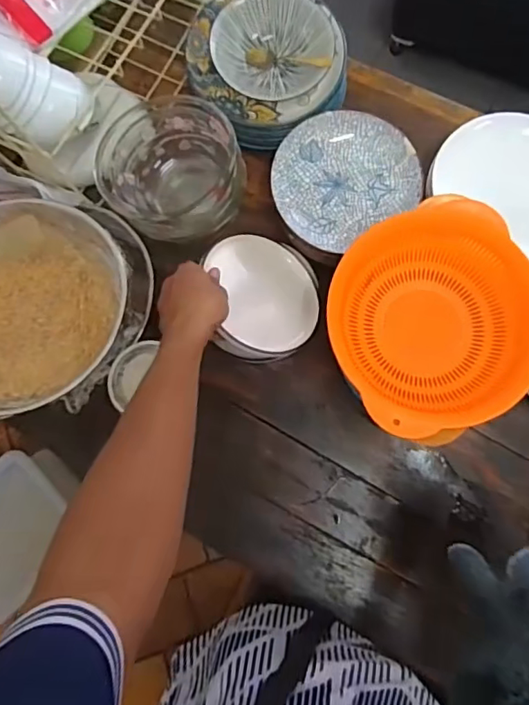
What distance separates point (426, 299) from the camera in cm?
67.1

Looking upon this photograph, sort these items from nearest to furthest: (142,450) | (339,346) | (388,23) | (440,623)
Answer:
(142,450)
(339,346)
(440,623)
(388,23)

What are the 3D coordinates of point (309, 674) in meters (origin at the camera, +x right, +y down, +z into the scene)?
(0.042, 0.267, 0.525)

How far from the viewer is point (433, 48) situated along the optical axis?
1462mm

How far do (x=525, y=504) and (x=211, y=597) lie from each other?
436 millimetres

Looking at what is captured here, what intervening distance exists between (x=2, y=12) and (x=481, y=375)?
70.8 cm

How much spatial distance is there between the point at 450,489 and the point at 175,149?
1.962 ft

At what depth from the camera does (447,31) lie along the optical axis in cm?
140.8

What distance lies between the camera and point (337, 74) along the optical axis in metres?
0.73

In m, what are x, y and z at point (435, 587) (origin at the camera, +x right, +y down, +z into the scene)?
(0.209, 0.273, 0.709)

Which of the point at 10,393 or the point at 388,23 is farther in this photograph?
the point at 388,23

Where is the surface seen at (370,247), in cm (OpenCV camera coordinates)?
(12.2, -12.3, 60.6)

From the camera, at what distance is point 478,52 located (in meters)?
1.41

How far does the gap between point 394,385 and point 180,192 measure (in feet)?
1.31

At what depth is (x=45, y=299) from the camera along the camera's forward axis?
2.346ft

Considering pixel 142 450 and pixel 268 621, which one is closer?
pixel 142 450

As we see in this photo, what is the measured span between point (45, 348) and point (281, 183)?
360mm

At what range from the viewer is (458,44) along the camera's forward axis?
4.665 ft

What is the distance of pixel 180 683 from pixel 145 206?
535mm

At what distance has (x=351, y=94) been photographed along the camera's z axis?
0.78m

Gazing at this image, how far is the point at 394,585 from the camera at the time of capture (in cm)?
72.2

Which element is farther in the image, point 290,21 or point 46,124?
point 290,21

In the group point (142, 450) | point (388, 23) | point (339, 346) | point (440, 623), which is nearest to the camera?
point (142, 450)
